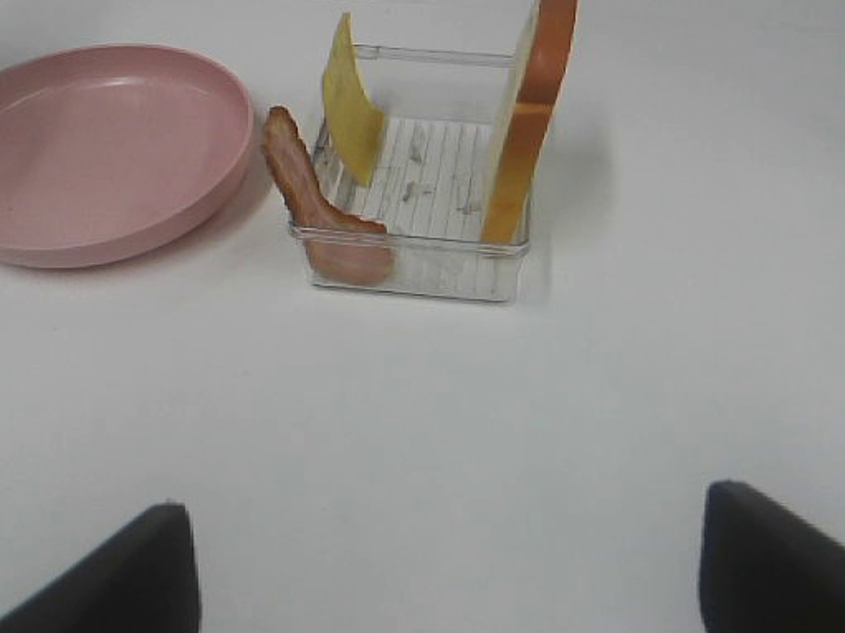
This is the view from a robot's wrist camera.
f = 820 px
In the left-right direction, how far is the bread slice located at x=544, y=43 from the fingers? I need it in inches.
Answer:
right by 2.3 in
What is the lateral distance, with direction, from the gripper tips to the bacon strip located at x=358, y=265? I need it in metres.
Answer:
left by 0.037 m
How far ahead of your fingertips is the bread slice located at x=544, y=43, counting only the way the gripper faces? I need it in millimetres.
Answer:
324 mm
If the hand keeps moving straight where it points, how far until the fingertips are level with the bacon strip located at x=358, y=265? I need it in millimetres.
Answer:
346 mm
